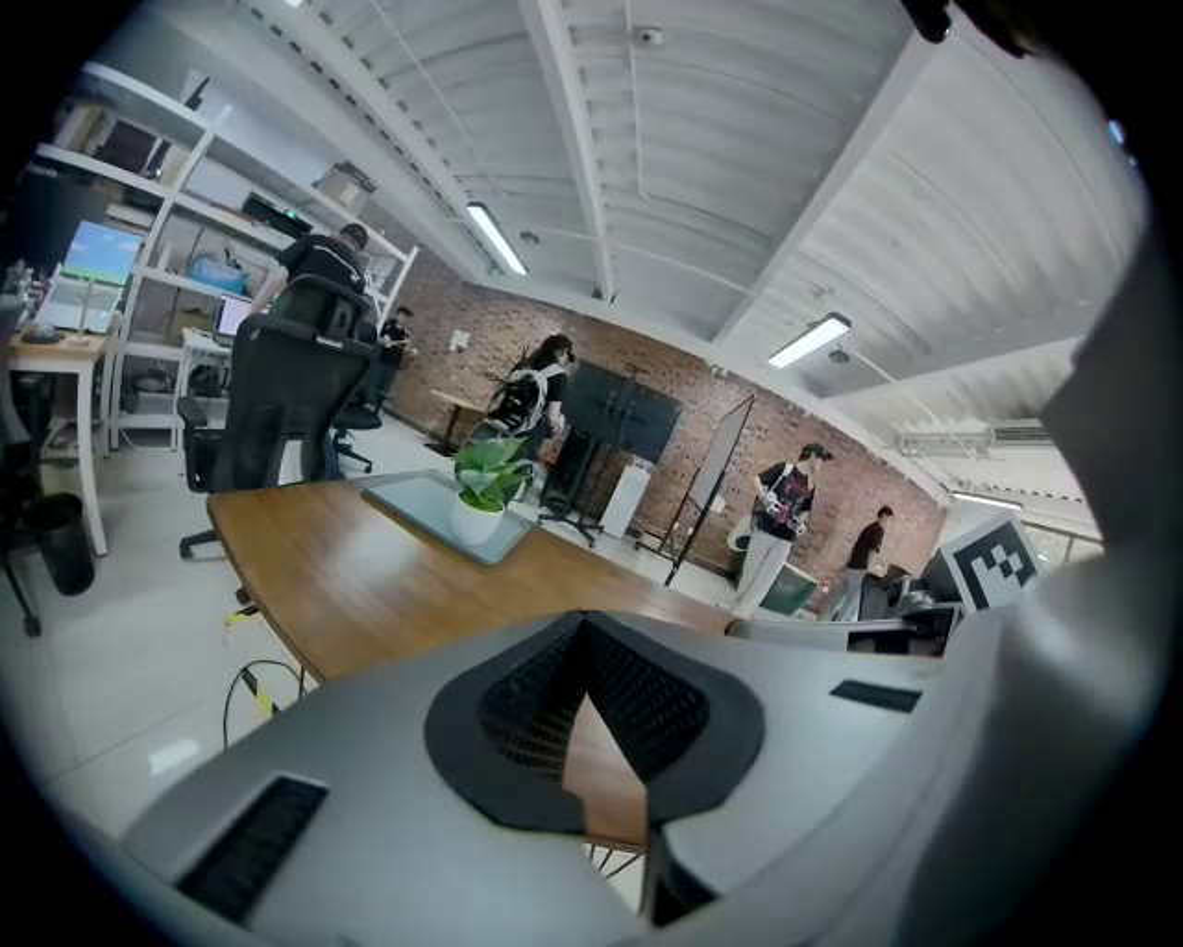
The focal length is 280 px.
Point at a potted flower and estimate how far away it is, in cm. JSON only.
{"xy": [490, 474], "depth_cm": 49.3}
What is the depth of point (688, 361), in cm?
338.1
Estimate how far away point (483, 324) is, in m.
3.718
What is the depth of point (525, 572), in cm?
50.8
